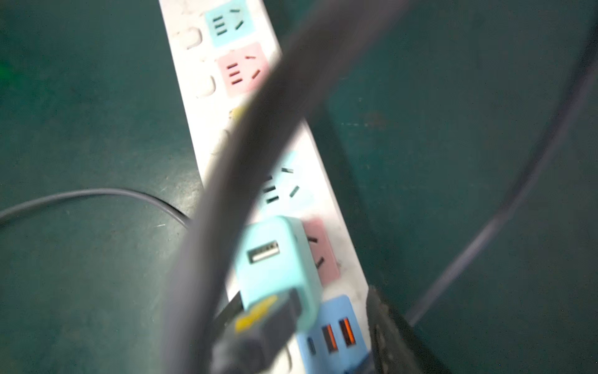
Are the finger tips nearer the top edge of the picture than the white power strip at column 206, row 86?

No.

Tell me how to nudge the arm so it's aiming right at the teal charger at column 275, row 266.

0.5 inches left, 0.9 inches up.

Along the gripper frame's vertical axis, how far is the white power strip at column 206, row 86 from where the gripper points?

3.1 inches up.

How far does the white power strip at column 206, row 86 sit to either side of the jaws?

2.8 inches left.

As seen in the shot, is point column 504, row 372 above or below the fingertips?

Below.

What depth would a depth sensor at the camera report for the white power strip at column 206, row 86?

5.8 inches.

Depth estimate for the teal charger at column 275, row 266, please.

3.2 inches.

